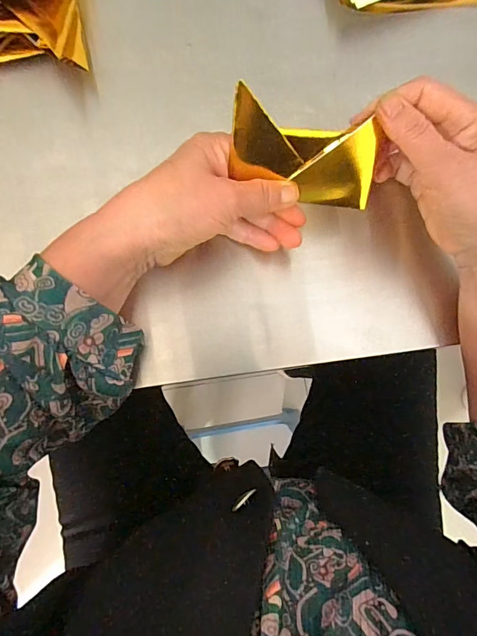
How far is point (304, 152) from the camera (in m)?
0.26
